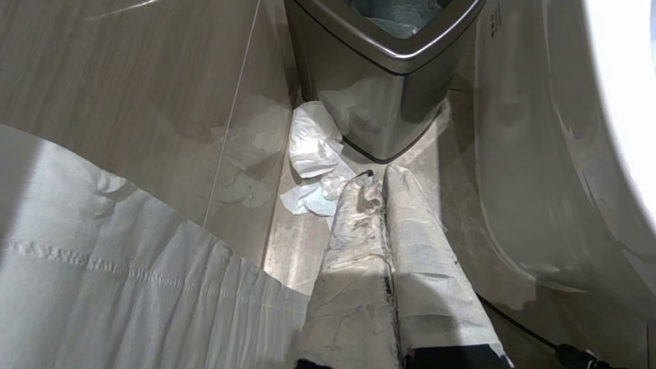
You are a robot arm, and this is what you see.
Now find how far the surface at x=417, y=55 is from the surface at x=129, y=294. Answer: 40.6 cm.
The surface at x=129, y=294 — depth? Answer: 12.6 cm.
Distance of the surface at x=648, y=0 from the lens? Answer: 32.5 cm.
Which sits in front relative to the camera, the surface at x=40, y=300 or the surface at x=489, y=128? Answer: The surface at x=40, y=300.
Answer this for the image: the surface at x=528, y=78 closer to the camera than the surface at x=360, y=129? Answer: Yes.
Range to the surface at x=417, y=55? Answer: 46.1 cm.
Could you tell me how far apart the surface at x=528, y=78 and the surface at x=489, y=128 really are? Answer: 16.6 cm.
